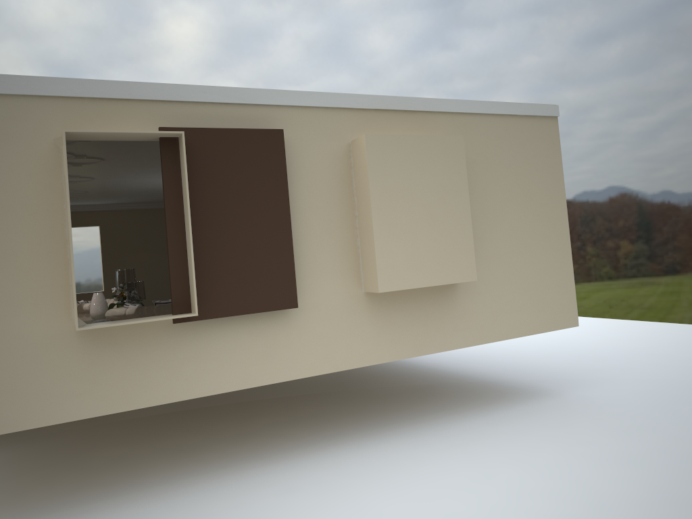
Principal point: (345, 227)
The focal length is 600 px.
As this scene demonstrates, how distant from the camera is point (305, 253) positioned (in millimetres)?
5081

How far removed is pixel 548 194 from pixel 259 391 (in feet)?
14.5

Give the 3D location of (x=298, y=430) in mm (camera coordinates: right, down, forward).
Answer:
(-477, 2028, 5988)

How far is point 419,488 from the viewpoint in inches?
168

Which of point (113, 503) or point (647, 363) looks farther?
point (647, 363)

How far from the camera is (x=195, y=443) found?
19.1ft

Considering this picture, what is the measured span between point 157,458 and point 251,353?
161 cm

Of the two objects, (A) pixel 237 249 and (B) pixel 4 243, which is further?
(A) pixel 237 249

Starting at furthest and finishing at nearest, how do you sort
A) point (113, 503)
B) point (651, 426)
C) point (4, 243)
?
1. point (651, 426)
2. point (113, 503)
3. point (4, 243)

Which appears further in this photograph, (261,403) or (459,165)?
(261,403)

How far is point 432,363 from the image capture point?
8.74 metres

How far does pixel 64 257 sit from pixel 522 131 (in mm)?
4540

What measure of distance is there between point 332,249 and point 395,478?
74.9 inches

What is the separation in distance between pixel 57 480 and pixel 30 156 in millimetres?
2825

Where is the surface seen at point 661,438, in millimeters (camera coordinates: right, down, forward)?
(2560, 1717, 4859)

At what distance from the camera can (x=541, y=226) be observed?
20.7ft

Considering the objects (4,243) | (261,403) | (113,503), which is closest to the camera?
(4,243)

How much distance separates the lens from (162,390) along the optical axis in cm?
447

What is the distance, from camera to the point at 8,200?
412cm

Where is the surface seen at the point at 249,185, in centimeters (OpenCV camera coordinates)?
(-77, -33, 477)

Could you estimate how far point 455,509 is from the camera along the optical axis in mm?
3901

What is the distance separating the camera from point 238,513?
13.5 feet

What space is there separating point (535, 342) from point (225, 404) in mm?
5155
